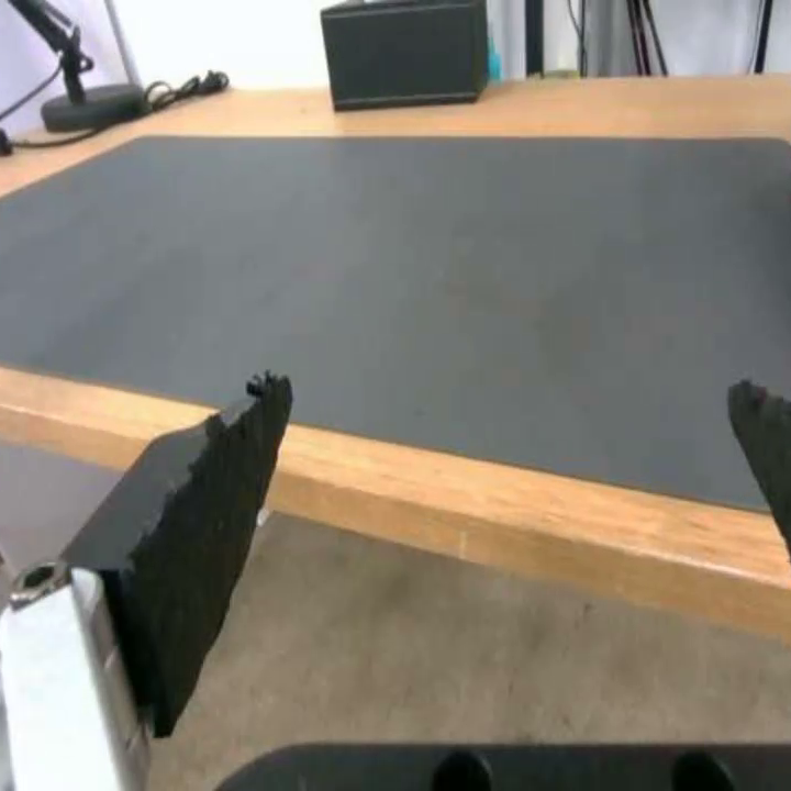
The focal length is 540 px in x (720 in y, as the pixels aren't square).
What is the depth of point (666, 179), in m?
0.492
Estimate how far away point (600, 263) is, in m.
0.396
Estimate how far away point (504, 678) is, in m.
1.055
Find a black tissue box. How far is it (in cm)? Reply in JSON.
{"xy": [399, 53], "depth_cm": 69.6}
